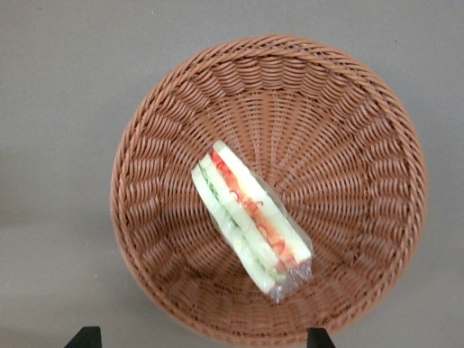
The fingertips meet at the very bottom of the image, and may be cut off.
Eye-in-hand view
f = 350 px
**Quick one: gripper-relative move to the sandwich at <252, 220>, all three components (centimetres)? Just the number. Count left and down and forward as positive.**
[-2.9, -3.2, +13.0]

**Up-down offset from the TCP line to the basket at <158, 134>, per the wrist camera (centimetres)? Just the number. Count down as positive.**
-10.5

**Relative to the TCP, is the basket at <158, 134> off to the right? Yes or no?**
No

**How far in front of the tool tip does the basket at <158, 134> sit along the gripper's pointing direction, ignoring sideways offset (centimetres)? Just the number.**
19.1

